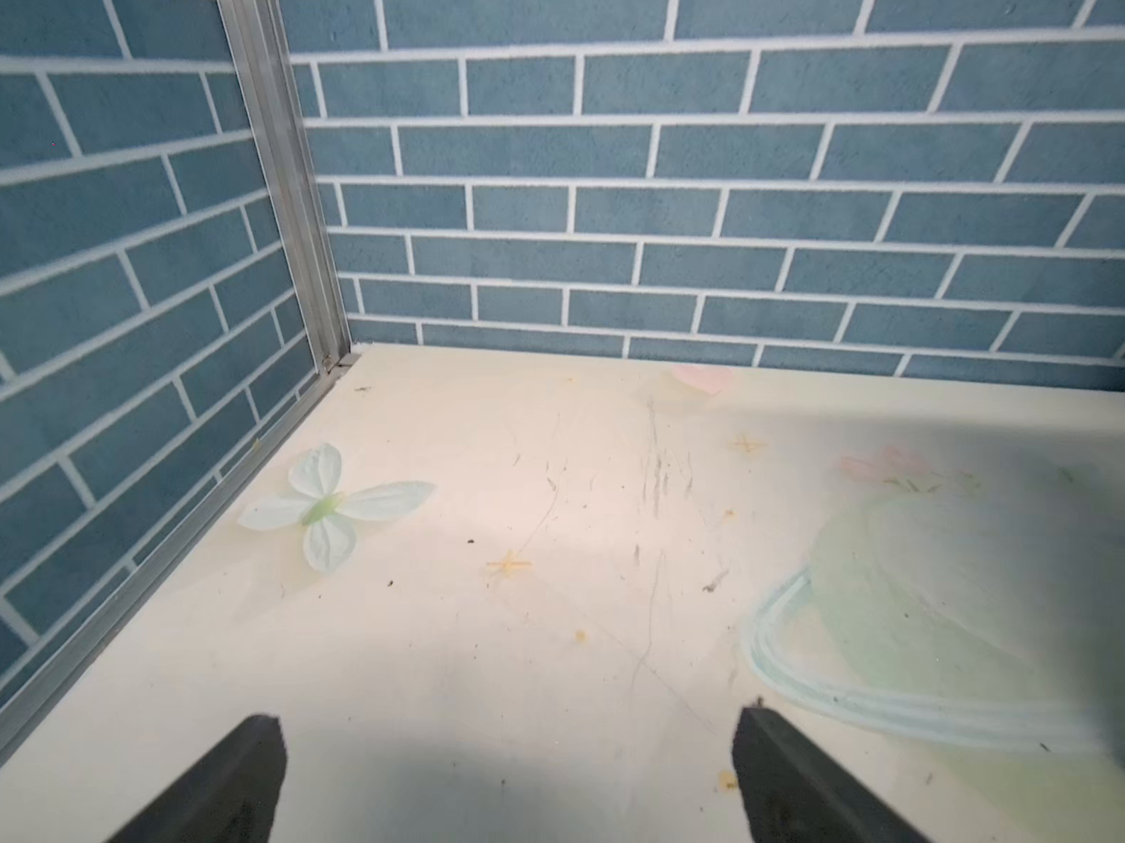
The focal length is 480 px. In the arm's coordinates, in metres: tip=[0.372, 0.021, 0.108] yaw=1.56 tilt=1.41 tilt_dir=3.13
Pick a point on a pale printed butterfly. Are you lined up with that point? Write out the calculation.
Pale printed butterfly: pixel (331, 505)
Going straight down, the gripper lands: below the picture
Offset right in the picture ≈ -0.111 m
Offset up in the picture ≈ 0.176 m
Picture right, in the arm's axes = (cos(yaw), sin(yaw)) = (cos(1.56), sin(1.56)) = (0.011, 1.000)
Picture up, in the arm's axes = (-sin(yaw), cos(yaw)) = (-1.000, 0.011)
Move = offset right · picture right + offset up · picture up = -0.111 · (0.011, 1.000) + 0.176 · (-1.000, 0.011) = (-0.177, -0.109) m
New position = tip + move = (0.372, 0.021) + (-0.177, -0.109) = (0.195, -0.088) m
Distance to move = √((-0.177)² + (-0.109)²) = 0.208 m
Lined up (within 0.02 m)? 0.208 ≥ 0.02, so no
